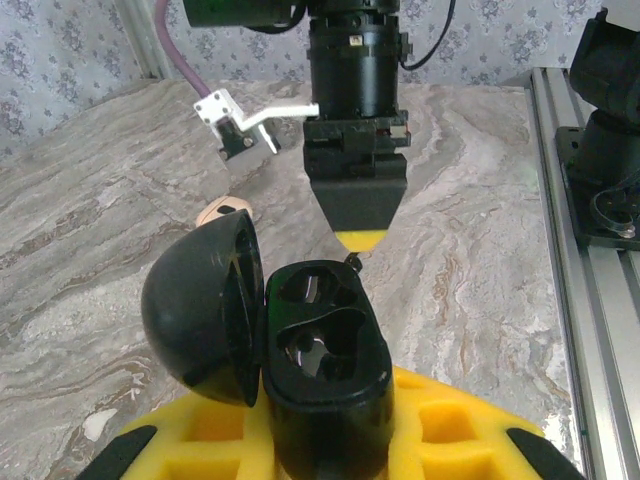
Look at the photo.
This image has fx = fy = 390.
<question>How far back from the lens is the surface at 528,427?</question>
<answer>2.4 inches from the camera.</answer>
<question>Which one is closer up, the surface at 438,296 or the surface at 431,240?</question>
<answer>The surface at 438,296 is nearer the lens.</answer>
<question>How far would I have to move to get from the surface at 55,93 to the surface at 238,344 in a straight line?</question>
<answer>Approximately 30.6 inches.</answer>
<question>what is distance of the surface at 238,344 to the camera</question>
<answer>Its depth is about 2.4 inches.</answer>
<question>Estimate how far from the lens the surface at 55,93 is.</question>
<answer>25.5 inches.</answer>
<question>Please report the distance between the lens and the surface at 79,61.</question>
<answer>26.8 inches, roughly.</answer>
